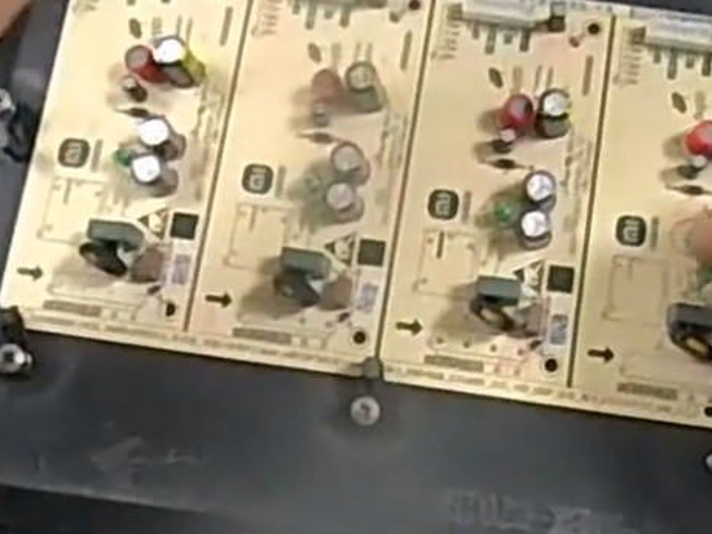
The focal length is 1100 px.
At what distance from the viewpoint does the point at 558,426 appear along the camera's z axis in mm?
316

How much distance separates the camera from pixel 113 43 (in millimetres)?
346

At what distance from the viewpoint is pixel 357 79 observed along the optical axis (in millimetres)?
321

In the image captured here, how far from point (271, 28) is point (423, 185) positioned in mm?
70

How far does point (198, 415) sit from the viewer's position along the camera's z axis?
0.33 meters

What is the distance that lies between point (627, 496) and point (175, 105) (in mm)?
178

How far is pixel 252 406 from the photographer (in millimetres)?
324

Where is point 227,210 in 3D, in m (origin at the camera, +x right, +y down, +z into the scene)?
(-0.038, -0.017, 0.334)

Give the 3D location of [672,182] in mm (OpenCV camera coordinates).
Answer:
(95, -25, 324)

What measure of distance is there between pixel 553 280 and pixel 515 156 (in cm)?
4.0

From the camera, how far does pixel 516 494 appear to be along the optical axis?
0.31 meters

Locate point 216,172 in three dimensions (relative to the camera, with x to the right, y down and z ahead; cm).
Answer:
(-4.2, -2.9, 33.7)

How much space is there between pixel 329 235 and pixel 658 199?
99 millimetres

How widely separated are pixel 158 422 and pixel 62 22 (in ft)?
0.42

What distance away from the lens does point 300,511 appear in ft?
1.04

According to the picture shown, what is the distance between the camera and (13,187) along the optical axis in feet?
1.12

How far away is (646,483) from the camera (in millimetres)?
311

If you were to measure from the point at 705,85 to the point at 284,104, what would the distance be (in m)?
0.13
